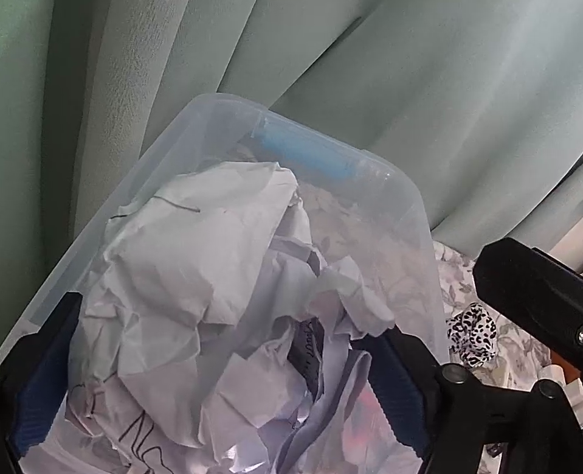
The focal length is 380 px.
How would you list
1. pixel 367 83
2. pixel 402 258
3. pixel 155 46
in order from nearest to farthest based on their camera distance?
pixel 155 46
pixel 402 258
pixel 367 83

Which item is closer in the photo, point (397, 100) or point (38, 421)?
point (38, 421)

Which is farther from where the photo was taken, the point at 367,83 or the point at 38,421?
the point at 367,83

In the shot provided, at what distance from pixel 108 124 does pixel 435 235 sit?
0.50 m

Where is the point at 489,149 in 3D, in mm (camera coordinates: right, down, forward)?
(274, -108, 448)

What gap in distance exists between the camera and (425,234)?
1.007 feet

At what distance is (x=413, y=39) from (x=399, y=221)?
19.4 cm

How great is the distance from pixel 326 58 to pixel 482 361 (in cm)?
39.1

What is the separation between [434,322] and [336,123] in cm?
29.0

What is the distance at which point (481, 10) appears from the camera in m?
0.30

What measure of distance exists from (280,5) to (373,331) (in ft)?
1.01

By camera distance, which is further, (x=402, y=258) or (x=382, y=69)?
(x=382, y=69)

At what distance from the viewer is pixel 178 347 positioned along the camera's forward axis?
3.54 inches

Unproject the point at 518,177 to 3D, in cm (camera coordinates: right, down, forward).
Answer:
(32.2, -7.1, 44.9)

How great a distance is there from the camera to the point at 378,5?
33.4cm

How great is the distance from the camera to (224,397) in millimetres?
87

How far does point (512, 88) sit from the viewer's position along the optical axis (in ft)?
1.22

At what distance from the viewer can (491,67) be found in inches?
13.89

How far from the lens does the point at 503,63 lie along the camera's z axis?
1.137 ft

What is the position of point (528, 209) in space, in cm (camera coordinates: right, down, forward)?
(36.5, -3.0, 48.5)

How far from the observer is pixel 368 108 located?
427 mm

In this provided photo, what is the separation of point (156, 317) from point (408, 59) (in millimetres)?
386

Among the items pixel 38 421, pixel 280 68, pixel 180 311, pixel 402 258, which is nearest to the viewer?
pixel 38 421
